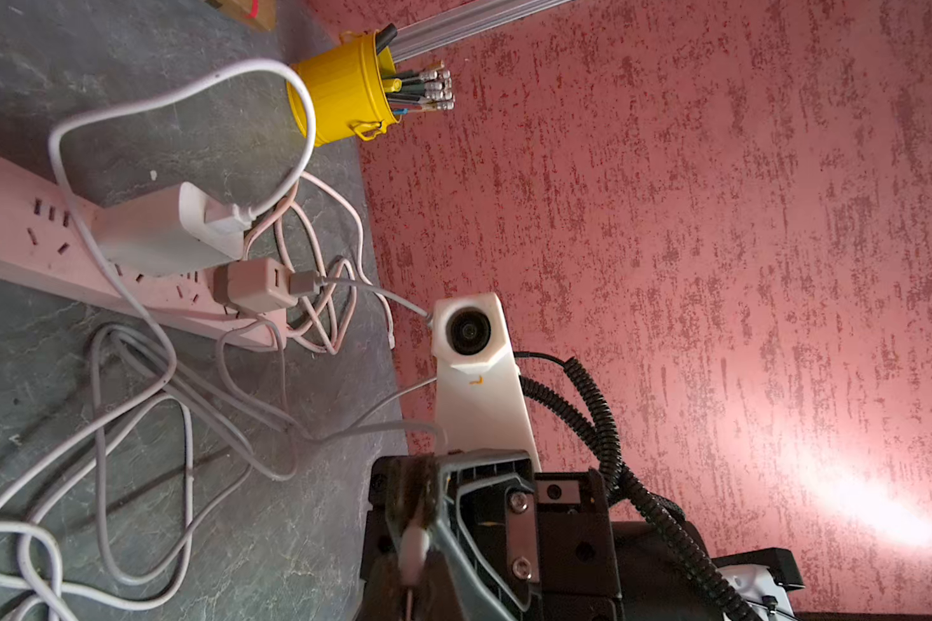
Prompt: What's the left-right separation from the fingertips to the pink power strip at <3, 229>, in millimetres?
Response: 175 mm to the left.

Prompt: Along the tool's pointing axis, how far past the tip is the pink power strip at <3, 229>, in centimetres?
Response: ~12.2 cm.

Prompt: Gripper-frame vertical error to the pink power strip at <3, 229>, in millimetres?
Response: 42 mm up.

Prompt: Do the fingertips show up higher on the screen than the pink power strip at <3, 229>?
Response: No.

